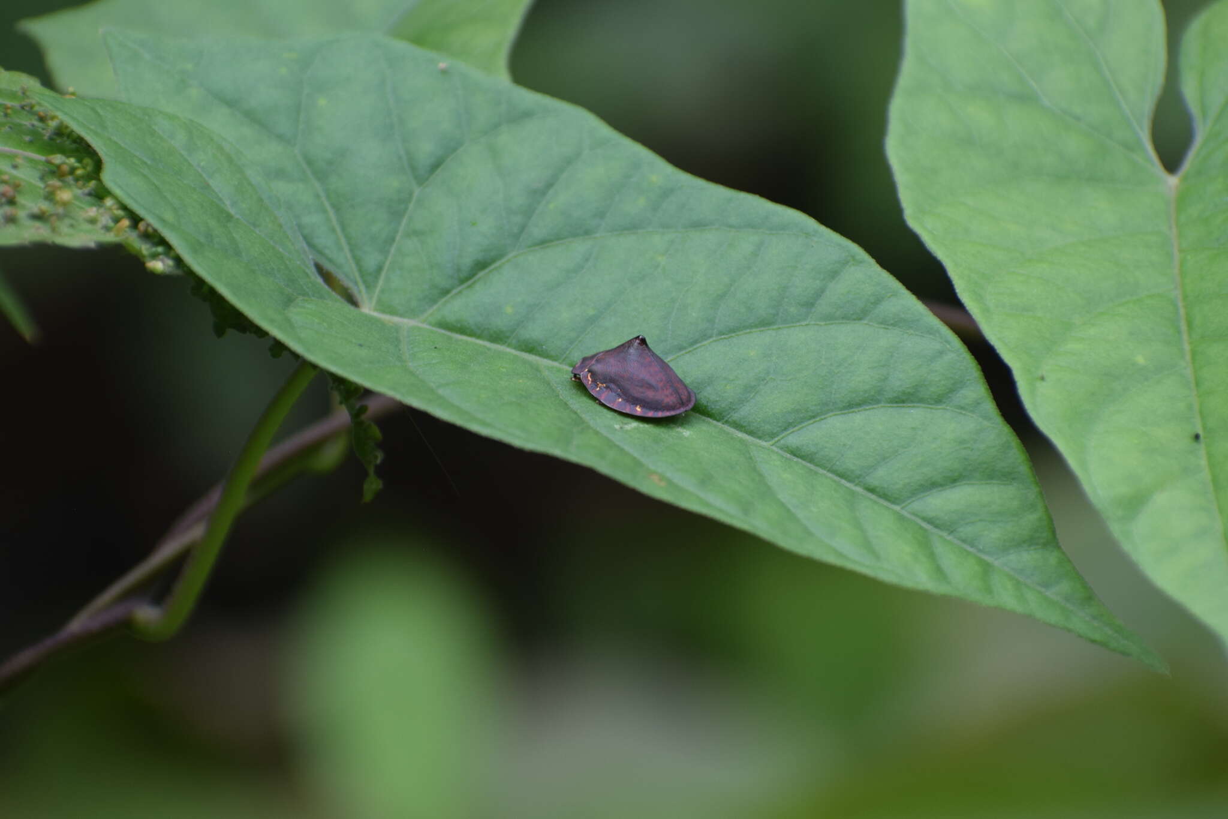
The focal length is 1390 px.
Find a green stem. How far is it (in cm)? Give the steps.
Position in the image: (220, 516)
Opposite edges: (154, 639), (306, 361)
Apparent span = √((306 − 154)² + (639 − 361)²) = 317 px
Physical span ≈ 2.7 cm
Distance from the camera = focal length × physical span / apparent span = 1390 × 2.7 / 317 = 11.8 cm
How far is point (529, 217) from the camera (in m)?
0.121
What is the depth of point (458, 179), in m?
0.123
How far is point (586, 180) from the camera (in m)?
0.121
